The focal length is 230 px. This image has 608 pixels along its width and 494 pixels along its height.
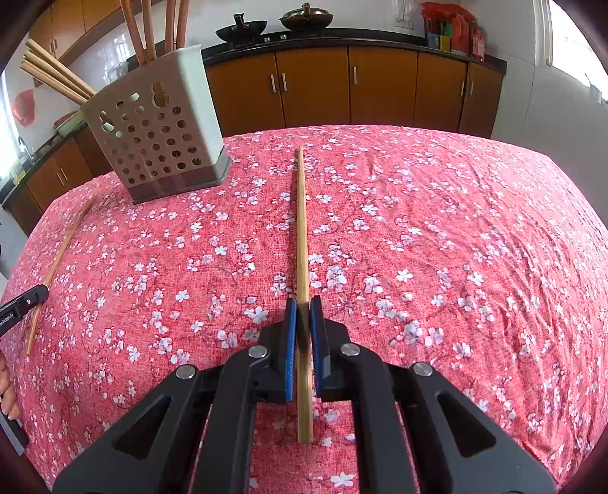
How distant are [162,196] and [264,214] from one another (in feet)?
0.44

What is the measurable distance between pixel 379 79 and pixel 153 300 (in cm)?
138.1

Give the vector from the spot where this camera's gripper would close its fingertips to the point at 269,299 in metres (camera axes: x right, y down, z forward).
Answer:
(-0.021, -0.006, 0.006)

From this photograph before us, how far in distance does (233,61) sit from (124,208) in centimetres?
111.5

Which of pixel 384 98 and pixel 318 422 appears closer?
pixel 318 422

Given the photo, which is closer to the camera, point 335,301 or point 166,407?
point 166,407

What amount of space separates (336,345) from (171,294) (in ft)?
0.39

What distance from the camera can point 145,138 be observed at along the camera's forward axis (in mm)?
167

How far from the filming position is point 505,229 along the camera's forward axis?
0.15 meters

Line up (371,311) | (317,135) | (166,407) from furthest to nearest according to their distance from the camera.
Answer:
(317,135) > (371,311) > (166,407)

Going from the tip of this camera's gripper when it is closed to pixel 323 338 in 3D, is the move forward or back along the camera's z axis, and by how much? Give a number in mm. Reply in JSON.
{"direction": "back", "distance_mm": 44}

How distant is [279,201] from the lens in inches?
7.62

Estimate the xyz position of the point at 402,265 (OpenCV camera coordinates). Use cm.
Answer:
(6.4, 1.2, 14.1)

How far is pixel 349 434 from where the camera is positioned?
0.08 meters

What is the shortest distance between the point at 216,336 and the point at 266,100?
4.193ft

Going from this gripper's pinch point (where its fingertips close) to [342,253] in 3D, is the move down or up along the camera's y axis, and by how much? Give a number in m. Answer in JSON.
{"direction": "up", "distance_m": 0.032}

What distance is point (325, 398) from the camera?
0.07 meters

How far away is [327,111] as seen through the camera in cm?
115.2

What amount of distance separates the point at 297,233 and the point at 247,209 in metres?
0.05

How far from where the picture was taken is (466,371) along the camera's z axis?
0.09 meters

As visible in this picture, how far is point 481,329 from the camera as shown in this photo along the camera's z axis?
0.342ft

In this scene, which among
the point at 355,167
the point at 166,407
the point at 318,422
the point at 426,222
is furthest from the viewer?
the point at 355,167

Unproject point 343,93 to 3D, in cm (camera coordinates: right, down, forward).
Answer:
(21.9, -83.5, 106.6)

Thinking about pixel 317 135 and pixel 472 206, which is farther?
pixel 317 135

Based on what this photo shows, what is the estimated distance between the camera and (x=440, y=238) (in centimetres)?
15.5

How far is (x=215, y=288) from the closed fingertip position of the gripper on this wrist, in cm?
6.0

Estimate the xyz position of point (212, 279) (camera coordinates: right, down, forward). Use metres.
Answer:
(-0.061, 0.021, 0.147)
